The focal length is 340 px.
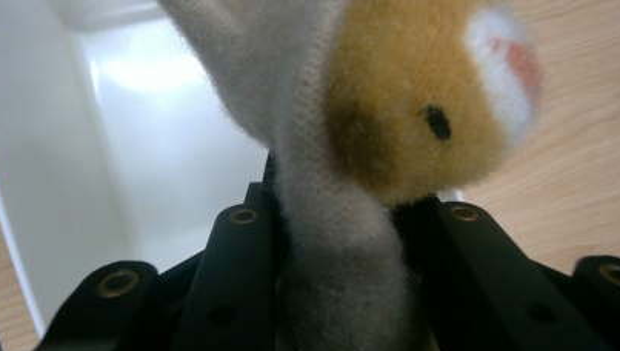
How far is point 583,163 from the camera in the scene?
0.303 meters

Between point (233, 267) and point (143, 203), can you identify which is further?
point (143, 203)

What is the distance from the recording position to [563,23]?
0.303m

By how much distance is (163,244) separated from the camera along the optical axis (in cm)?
23.6

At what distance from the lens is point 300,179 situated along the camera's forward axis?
0.072 meters

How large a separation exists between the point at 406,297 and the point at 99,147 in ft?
0.761

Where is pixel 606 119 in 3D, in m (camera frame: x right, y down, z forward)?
(0.278, -0.053, 0.309)

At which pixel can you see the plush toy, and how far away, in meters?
(414, 103), 0.063 meters

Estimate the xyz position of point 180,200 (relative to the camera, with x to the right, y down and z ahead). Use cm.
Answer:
(-9.3, 1.8, 23.9)

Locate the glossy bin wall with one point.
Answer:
[31, 142]

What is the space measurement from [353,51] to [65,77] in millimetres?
229

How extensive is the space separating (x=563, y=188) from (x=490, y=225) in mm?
293

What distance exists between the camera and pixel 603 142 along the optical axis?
12.12 inches

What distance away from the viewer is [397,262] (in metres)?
0.077

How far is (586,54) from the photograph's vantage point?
30.6 centimetres

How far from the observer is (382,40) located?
0.063m

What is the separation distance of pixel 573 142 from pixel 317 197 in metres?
0.334

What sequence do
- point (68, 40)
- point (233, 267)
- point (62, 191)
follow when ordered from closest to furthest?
point (233, 267)
point (62, 191)
point (68, 40)

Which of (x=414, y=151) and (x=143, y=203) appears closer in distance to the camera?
(x=414, y=151)
